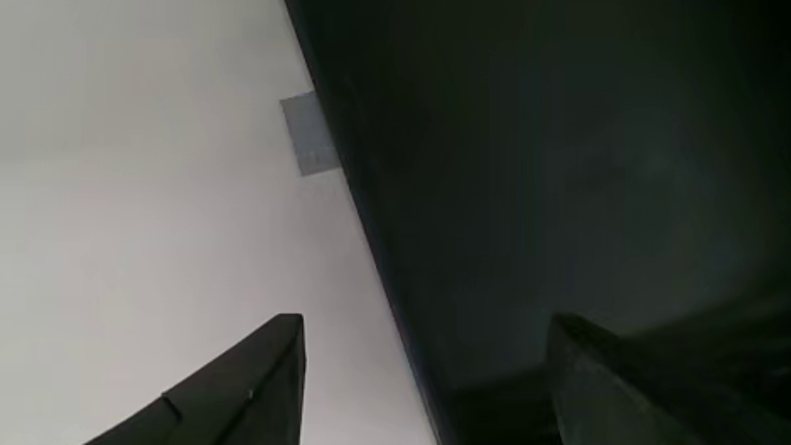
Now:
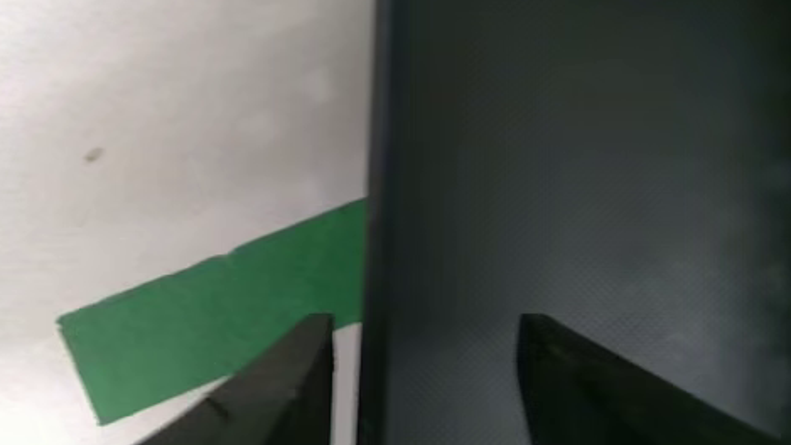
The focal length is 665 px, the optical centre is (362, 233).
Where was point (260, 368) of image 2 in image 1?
on the gripper
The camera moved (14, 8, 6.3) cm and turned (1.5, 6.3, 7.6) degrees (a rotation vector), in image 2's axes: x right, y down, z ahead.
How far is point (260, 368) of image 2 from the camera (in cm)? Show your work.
Match in image 1: it moves with the camera, so can't triangulate
Estimated depth ≈ 8.2 cm
